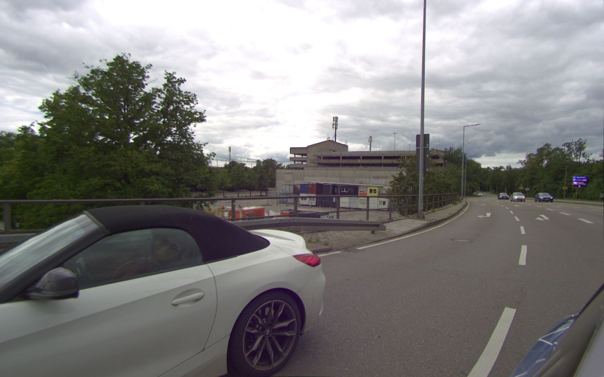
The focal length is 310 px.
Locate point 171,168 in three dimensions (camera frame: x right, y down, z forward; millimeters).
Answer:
(-7473, -926, 18484)

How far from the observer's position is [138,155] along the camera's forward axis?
53.4 ft

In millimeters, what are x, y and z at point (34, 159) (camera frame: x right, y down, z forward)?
(-16247, -1497, 19246)

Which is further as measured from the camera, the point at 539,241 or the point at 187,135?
the point at 187,135

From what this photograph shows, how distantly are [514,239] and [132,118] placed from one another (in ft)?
61.2

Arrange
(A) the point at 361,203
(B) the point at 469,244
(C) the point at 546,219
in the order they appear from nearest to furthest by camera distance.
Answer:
(B) the point at 469,244 < (C) the point at 546,219 < (A) the point at 361,203

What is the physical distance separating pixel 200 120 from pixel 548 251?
54.8ft

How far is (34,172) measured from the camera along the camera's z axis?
19.4 m

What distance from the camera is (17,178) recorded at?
18.8 m

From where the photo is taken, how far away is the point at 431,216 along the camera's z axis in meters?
15.2

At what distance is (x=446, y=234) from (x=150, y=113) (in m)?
15.4

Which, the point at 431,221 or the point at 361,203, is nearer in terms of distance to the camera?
the point at 431,221

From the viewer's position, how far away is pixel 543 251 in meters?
7.61

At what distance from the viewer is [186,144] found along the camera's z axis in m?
19.7

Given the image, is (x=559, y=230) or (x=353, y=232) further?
(x=559, y=230)

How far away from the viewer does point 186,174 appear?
16713 millimetres

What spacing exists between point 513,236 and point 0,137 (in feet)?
327

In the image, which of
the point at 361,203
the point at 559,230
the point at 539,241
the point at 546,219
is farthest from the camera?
the point at 361,203

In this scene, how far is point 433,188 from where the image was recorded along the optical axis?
3169 cm

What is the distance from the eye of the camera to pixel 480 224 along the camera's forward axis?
13996 millimetres

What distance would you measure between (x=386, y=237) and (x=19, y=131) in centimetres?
2330

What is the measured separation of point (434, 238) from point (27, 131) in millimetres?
23816

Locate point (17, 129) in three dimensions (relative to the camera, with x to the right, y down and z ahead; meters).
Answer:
(-17.67, -3.35, 19.64)
